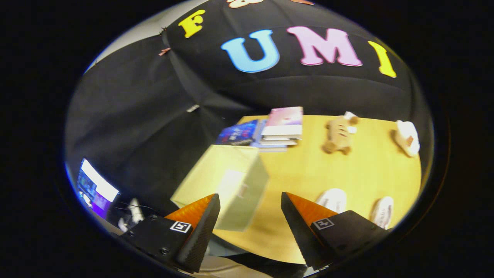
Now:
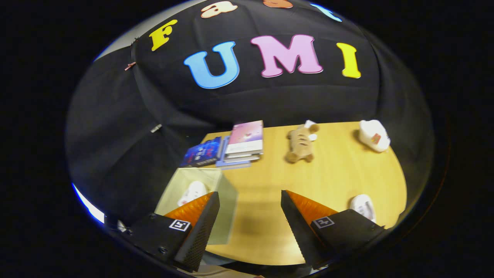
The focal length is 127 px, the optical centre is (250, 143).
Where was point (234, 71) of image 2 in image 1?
[274, 57]
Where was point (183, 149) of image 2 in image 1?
[218, 129]
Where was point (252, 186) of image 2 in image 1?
[284, 173]
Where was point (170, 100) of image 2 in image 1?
[208, 82]
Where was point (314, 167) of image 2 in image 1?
[350, 161]
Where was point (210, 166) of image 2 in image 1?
[245, 146]
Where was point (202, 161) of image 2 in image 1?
[237, 141]
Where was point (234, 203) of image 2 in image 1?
[262, 189]
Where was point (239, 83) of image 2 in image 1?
[279, 69]
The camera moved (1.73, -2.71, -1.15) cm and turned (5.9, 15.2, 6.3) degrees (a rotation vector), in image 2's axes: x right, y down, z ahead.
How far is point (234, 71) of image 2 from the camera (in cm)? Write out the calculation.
Same point in image 1: (274, 57)
Lens distortion: too large to triangulate
Depth ≈ 59.1 cm
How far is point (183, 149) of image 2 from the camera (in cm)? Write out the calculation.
Same point in image 1: (218, 129)
Lens distortion: too large to triangulate
Depth ≈ 99.9 cm
